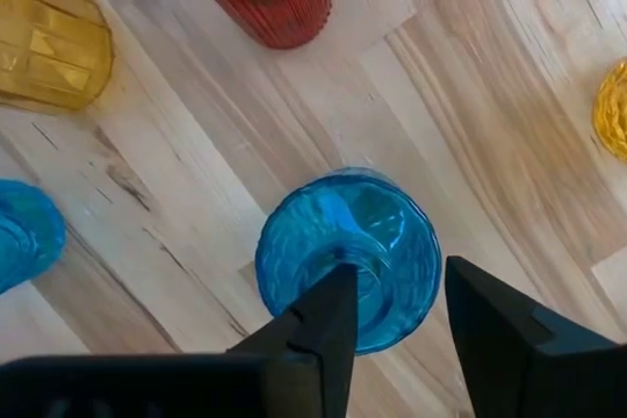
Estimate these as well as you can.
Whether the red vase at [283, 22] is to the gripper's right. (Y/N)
N
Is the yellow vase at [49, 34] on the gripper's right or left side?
Left
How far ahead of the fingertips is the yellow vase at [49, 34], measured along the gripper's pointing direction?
73 mm
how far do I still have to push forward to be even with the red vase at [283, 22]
78 mm
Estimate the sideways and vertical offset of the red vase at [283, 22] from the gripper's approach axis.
46 mm to the left and 73 mm up
